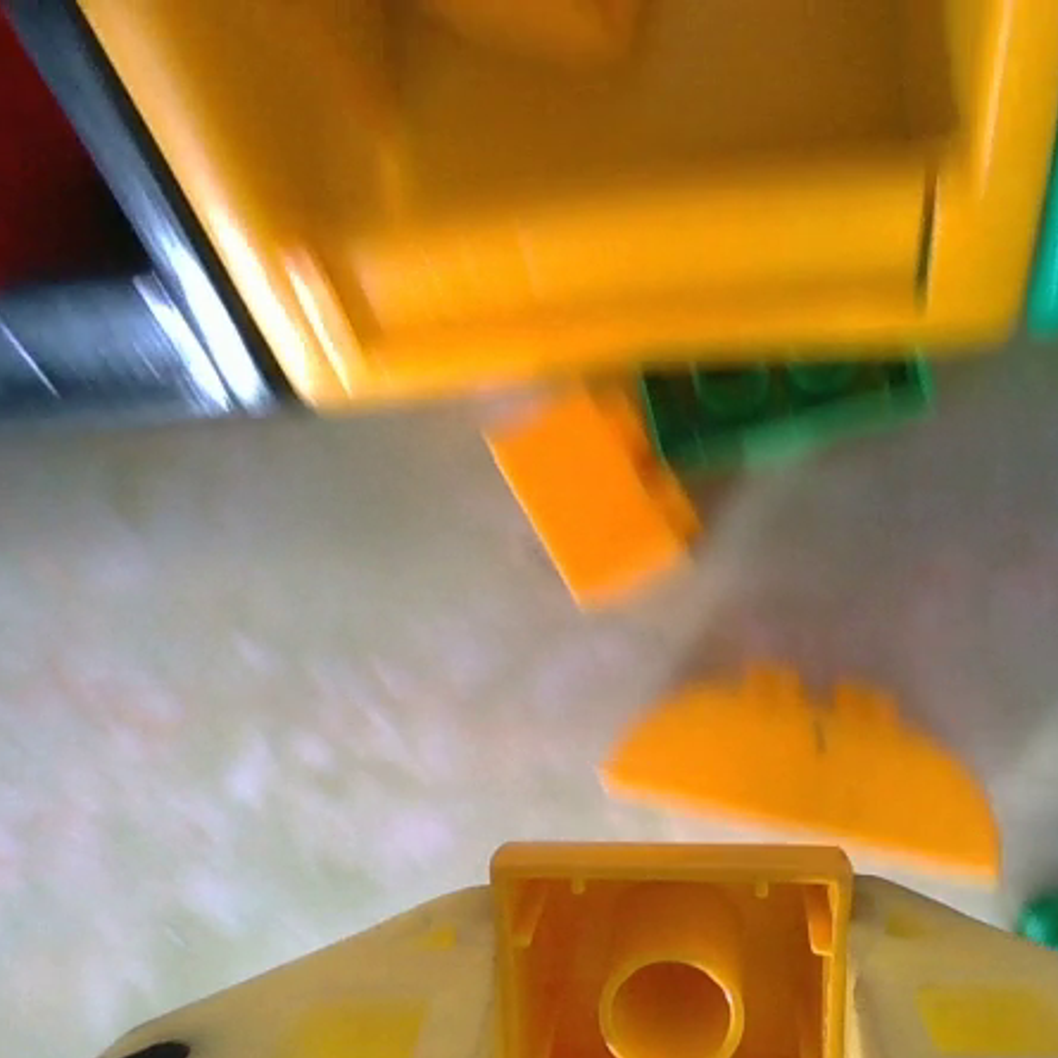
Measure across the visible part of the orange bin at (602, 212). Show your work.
True size ~ 13.1 cm
Edges: (120, 203), (1040, 203)
Size in the image = 1040 - 120 = 920 px
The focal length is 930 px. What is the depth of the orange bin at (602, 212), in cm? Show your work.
Depth = focal length * true size / size in the image = 930 * 13.1 / 920 = 13.2 cm
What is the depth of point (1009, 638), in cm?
17.2
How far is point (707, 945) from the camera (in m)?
0.084
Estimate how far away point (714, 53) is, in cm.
17.8
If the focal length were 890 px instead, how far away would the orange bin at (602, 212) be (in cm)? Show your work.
Depth = focal length * true size / size in the image = 890 * 13.1 / 920 = 12.7 cm
